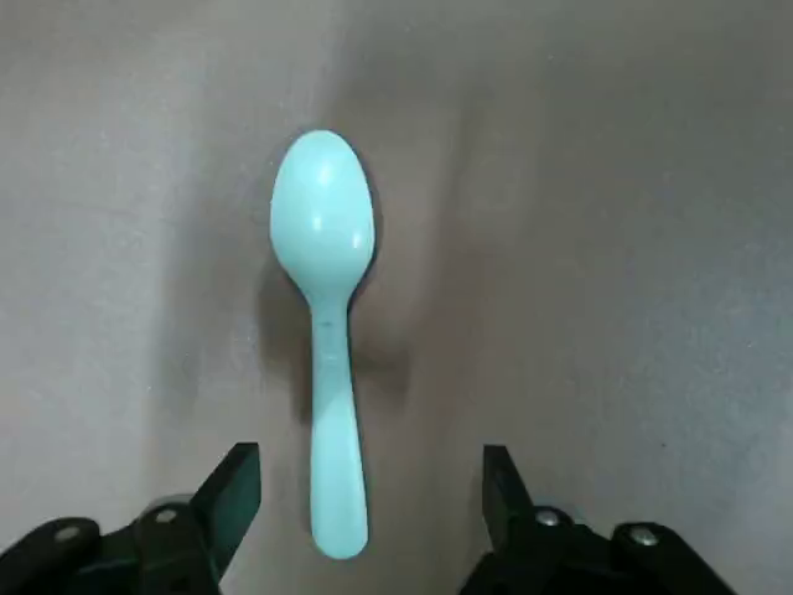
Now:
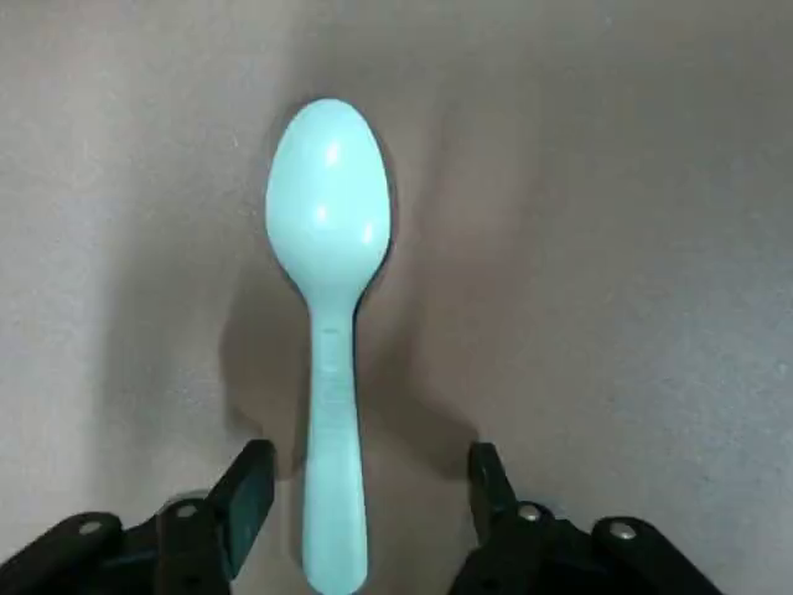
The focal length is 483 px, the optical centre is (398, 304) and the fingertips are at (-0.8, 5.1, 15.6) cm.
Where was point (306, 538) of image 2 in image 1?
[313, 500]
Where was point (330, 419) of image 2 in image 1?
[330, 398]
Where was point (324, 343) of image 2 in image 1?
[322, 335]
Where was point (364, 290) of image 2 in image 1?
[355, 290]
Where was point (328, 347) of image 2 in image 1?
[326, 338]
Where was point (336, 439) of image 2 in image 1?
[336, 414]
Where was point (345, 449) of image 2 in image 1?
[344, 422]
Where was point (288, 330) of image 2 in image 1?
[292, 322]
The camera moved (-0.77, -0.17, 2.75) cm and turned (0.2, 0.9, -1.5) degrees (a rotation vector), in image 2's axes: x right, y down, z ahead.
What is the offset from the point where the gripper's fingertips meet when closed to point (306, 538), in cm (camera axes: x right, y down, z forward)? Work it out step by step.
In image 1: (313, 500)
Lens distortion: small
Without the rotation = (313, 500) rotated by (-0.2, -0.9, 1.5) degrees = (300, 500)
Shift in y = 500 − 538 = -38 px
Pixels from centre = 500 − 304 = 196 px
Depth = (focal length × move down − pixels from centre × move ahead) / shift = (483 × (-0.17) − 196 × 2.75) / (-38) = (-82.11 − 539) / (-38) = -621.11 / (-38) = 16.3 cm
Right of the camera = (x − centre x) × depth / focal length = (306 − 398) × 16.3 / 483 = -3.1 cm
Down from the camera = (y − centre y) × depth / focal length = (538 − 304) × 16.3 / 483 = 7.9 cm
Offset = (right, down, depth) − fingertips = (-3.1, 7.9, 16.3) − (-0.8, 5.1, 15.6) = (-2.3, 2.8, 0.7) cm
Between the fingers? no
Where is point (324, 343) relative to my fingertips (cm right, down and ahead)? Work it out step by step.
In image 1: (322, 335)
Lens distortion: small, but the point shifts too little to triangulate reliably
Depth by eye ≈ 13.8 cm
Right of the camera = (x − centre x) × depth / focal length = (324 − 398) × 13.8 / 483 = -2.1 cm
Down from the camera = (y − centre y) × depth / focal length = (343 − 304) × 13.8 / 483 = 1.1 cm
Offset = (right, down, depth) − fingertips = (-2.1, 1.1, 13.8) − (-0.8, 5.1, 15.6) = (-1.3, -4.0, -1.8) cm
Between the fingers? no
